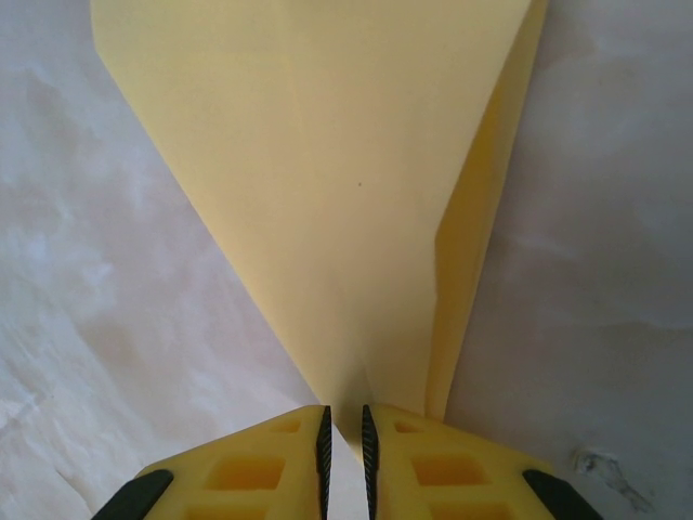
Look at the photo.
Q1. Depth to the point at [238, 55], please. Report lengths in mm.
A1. 84 mm

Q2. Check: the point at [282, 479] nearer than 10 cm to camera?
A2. yes

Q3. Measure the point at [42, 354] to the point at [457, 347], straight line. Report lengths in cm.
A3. 15.0 cm

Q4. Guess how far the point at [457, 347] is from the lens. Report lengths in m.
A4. 0.079 m

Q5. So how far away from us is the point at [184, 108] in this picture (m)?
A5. 0.093 m

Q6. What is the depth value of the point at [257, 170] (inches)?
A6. 3.5 in

